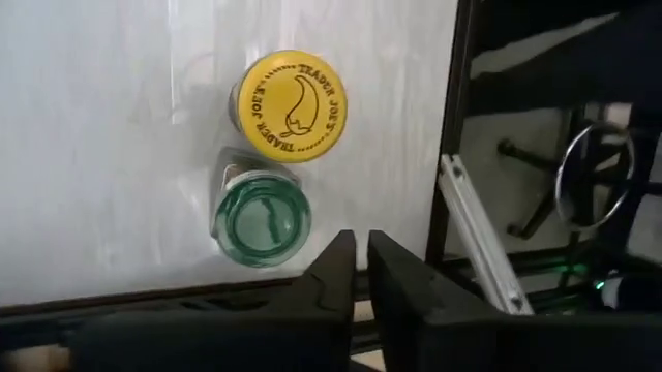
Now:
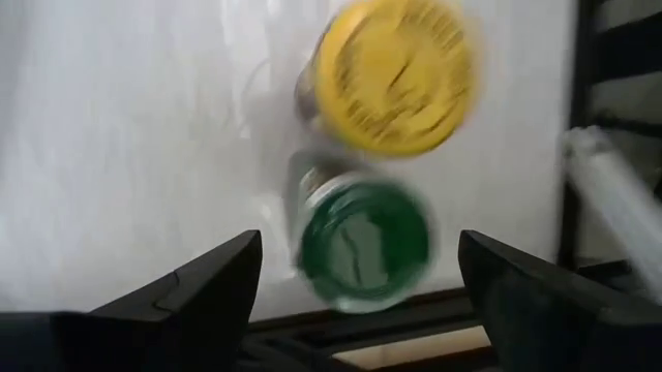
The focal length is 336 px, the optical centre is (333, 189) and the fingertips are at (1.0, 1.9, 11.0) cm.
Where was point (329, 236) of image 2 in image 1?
[236, 211]
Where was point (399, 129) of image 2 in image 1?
[290, 145]
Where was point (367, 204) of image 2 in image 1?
[266, 192]
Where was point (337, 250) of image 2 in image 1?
[242, 222]
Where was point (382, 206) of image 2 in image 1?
[276, 194]
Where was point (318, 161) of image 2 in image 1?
[239, 156]
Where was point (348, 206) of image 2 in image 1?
[251, 191]
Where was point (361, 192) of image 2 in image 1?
[263, 183]
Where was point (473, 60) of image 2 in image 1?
[343, 106]
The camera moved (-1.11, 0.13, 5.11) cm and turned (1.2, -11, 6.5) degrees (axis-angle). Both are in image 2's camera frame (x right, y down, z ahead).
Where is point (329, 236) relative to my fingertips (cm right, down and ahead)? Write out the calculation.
Match in image 1: (236, 211)
Lens distortion: small
With the camera's turn undone = (236, 211) rotated by (-1.2, 11, -6.5) degrees = (306, 224)
Parallax in x = 306 − 329 = -23 px
Pixels from centre = 306 − 333 = -27 px
Depth = (focal length × move right − pixels from centre × move ahead) / parallax = (336 × (-1.11) − (-27) × 5.11) / (-23) = (-372.96 − (-137.97)) / (-23) = -234.99 / (-23) = 10.2 cm
Right of the camera = (x − centre x) × depth / focal length = (329 − 333) × 10.2 / 336 = -0.1 cm
Down from the camera = (y − centre y) × depth / focal length = (236 − 189) × 10.2 / 336 = 1.4 cm
Offset = (right, down, depth) − fingertips = (-0.1, 1.4, 10.2) − (1.0, 1.9, 11.0) = (-1.1, -0.5, -0.8) cm
Is that point where the fingertips would close? yes
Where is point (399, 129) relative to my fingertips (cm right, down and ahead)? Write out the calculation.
Match in image 1: (290, 145)
Lens distortion: small
With the camera's turn undone = (290, 145) rotated by (-1.2, 11, -6.5) degrees = (350, 154)
Parallax in x = 350 − 399 = -49 px
Pixels from centre = 350 − 333 = 17 px
Depth = (focal length × move right − pixels from centre × move ahead) / parallax = (336 × (-1.11) − 17 × 5.11) / (-49) = (-372.96 − 86.87) / (-49) = -459.83 / (-49) = 9.4 cm
Right of the camera = (x − centre x) × depth / focal length = (399 − 333) × 9.4 / 336 = 1.8 cm
Down from the camera = (y − centre y) × depth / focal length = (129 − 189) × 9.4 / 336 = -1.7 cm
Offset = (right, down, depth) − fingertips = (1.8, -1.7, 9.4) − (1.0, 1.9, 11.0) = (0.8, -3.6, -1.6) cm
Is that point where the fingertips would close? no
